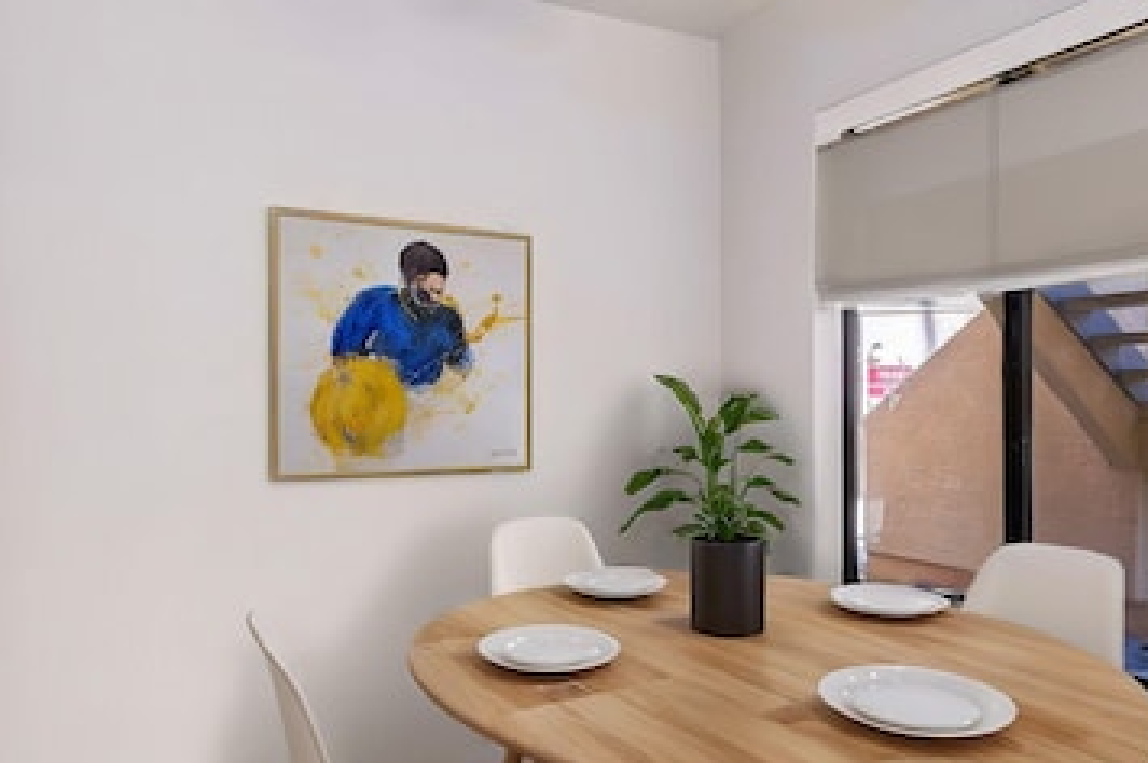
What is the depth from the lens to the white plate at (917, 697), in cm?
129.6
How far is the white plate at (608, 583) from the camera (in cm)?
203.7
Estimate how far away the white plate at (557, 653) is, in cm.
157.5
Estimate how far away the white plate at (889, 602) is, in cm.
191.5
